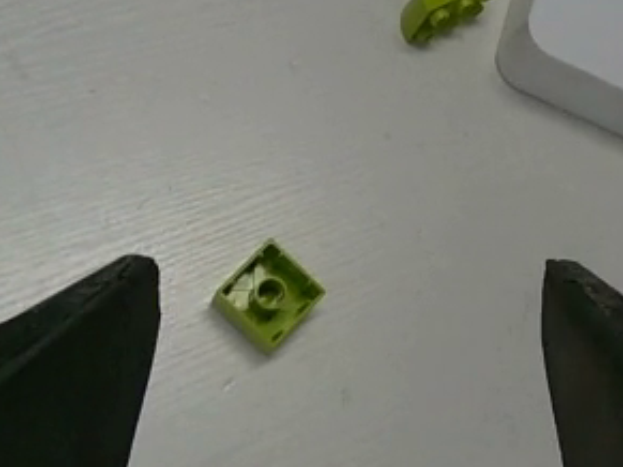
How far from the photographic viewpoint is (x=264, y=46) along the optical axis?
391mm

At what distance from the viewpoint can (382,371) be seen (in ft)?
1.19

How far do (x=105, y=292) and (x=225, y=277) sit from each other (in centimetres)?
23.6

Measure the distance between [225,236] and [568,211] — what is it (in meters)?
0.17

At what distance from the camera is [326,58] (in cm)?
39.7

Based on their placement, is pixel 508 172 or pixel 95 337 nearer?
pixel 95 337

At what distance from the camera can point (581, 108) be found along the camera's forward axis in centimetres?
41.2

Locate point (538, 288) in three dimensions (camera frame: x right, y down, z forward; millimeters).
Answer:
(107, 25, 390)

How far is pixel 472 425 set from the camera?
36.5 centimetres

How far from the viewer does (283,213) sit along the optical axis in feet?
1.22

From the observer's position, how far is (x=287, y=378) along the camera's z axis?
13.88 inches

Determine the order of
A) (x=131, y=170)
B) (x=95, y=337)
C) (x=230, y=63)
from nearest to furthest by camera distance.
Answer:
(x=95, y=337) < (x=131, y=170) < (x=230, y=63)

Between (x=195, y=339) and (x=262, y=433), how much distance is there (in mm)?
46

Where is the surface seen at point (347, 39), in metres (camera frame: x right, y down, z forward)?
(0.018, -0.094, 0.402)

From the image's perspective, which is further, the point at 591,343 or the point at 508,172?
the point at 508,172

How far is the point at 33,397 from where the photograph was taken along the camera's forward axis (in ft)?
0.31

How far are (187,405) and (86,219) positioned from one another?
0.09m

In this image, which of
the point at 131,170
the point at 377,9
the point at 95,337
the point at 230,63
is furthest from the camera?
the point at 377,9

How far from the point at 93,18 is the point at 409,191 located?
162 mm

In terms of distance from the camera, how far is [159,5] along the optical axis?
0.38 m

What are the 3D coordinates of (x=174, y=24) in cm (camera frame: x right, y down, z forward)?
(-6.2, -9.5, 38.3)

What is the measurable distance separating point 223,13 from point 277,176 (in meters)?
0.08
